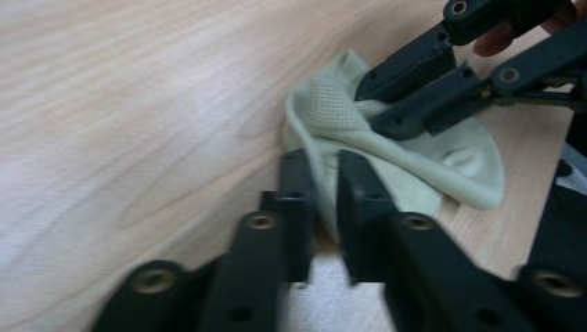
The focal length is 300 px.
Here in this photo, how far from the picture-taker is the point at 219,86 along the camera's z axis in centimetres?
12.1

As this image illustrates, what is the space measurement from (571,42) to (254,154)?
0.107 meters

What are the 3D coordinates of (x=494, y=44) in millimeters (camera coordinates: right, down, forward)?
(91, -54, 134)

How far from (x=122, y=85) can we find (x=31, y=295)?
7.0cm

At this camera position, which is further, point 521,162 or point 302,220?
point 521,162

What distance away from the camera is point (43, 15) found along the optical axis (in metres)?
0.109

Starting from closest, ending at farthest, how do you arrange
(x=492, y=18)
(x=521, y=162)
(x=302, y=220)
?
(x=302, y=220) → (x=492, y=18) → (x=521, y=162)

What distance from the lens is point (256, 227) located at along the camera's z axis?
0.066 metres

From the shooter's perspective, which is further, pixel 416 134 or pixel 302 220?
pixel 416 134

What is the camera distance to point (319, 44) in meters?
0.152

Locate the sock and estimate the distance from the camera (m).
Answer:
(445,162), 0.124 m

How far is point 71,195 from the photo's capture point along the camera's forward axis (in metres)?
0.087

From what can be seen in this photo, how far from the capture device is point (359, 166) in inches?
3.44

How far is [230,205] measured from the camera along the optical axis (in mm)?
102

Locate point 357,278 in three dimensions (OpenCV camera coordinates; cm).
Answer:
(1.6, 2.8, 7.4)

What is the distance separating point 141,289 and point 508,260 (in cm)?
14.7

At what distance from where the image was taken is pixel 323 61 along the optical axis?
147 mm

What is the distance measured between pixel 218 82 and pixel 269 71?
25mm

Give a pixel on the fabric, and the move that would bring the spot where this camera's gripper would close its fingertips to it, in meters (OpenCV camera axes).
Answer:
[326,188], offset (0.000, 0.001, -0.017)
